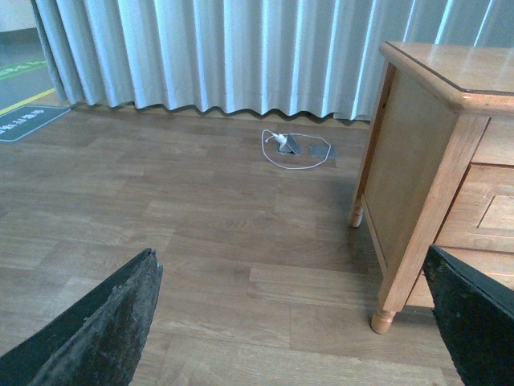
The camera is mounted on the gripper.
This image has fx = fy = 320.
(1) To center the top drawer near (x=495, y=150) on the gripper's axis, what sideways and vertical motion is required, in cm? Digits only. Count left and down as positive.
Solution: -30.4, 8.9
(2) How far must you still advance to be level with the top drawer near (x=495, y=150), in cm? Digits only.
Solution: 31.3
